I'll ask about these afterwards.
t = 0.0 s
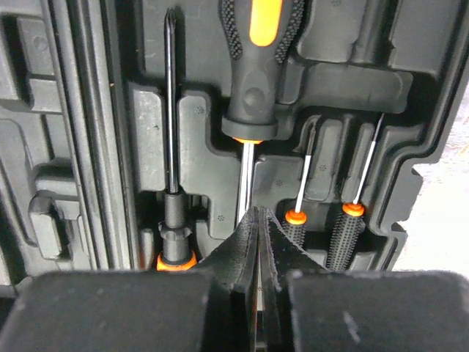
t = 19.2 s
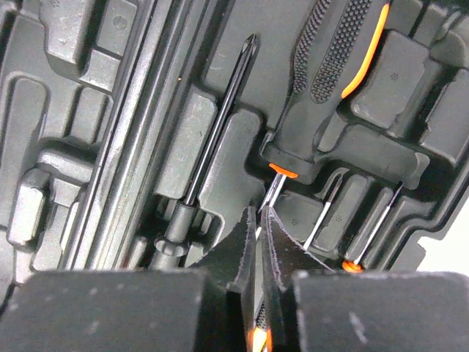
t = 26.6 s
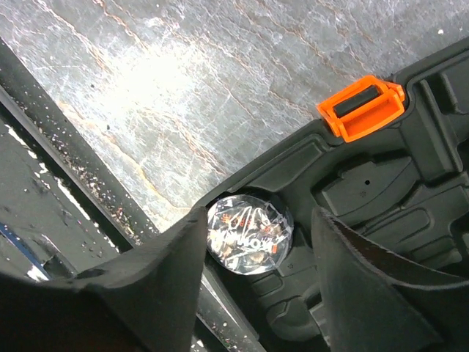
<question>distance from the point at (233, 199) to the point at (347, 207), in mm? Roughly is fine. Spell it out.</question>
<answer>Sixty-seven millimetres.</answer>
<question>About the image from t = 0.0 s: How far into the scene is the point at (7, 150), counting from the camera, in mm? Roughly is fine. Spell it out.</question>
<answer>One hundred seventy-three millimetres.</answer>
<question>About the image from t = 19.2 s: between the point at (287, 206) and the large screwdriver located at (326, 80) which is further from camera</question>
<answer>The point at (287, 206).</answer>
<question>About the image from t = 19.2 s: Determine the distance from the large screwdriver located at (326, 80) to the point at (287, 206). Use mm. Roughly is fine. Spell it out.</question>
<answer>Fifty-nine millimetres.</answer>
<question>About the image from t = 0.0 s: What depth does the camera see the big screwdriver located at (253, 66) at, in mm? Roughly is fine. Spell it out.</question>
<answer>One hundred twenty-four millimetres.</answer>
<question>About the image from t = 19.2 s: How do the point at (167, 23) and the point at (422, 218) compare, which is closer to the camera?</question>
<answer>The point at (167, 23).</answer>
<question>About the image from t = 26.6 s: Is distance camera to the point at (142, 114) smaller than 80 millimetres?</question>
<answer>No.</answer>
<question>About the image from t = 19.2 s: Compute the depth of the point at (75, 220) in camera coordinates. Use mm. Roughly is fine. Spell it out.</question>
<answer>One hundred fifty-six millimetres.</answer>
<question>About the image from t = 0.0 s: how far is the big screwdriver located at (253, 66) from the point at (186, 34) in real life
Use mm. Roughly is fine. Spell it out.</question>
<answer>Thirty-three millimetres.</answer>
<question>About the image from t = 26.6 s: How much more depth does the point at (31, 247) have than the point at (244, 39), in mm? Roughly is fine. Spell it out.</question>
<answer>Sixty-one millimetres.</answer>
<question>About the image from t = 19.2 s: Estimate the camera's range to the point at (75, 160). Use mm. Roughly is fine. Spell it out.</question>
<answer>One hundred fifty-eight millimetres.</answer>
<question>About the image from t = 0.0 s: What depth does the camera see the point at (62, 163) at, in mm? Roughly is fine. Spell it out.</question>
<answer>One hundred seventy-two millimetres.</answer>
